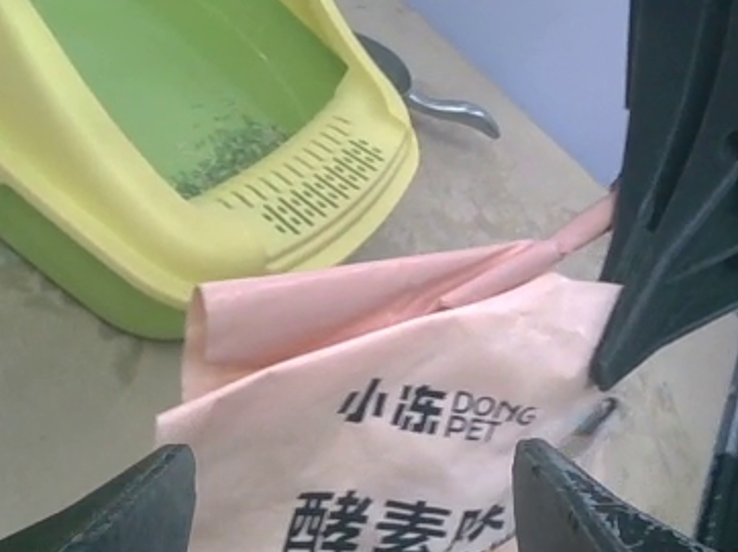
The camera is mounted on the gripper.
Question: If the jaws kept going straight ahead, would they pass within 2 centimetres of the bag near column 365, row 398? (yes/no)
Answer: no

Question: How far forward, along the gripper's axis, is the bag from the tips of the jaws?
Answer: Estimated 4 centimetres.

